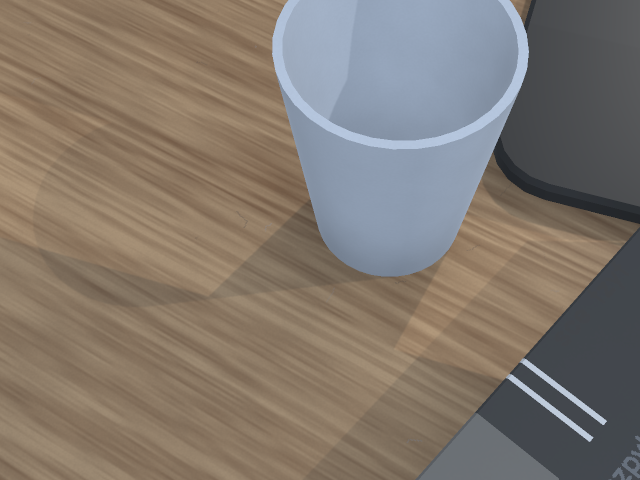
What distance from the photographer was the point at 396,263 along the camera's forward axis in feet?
1.254

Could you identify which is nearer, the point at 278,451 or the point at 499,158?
the point at 278,451

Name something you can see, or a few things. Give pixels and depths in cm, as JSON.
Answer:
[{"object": "cup", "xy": [396, 97], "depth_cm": 39.0}]

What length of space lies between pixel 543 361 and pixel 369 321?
0.295 ft

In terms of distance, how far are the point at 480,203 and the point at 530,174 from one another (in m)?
0.021

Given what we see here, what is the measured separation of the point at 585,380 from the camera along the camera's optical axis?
0.304 meters

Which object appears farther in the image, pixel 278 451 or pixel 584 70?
pixel 584 70

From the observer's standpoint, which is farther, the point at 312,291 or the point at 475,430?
the point at 312,291

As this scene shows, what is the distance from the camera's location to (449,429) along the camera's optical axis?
364mm

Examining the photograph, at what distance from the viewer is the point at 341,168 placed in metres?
0.326

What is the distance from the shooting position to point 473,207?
40.8 cm

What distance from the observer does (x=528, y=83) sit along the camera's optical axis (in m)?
0.424

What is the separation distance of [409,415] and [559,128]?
127mm

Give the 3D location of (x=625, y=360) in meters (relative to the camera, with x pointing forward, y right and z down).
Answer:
(0.307, 0.086, 0.034)

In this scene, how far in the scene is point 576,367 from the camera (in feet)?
1.005

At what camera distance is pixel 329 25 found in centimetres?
35.4

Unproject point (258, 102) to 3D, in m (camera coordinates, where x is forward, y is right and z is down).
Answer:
(0.434, -0.024, -0.055)

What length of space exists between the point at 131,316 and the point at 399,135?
0.118m
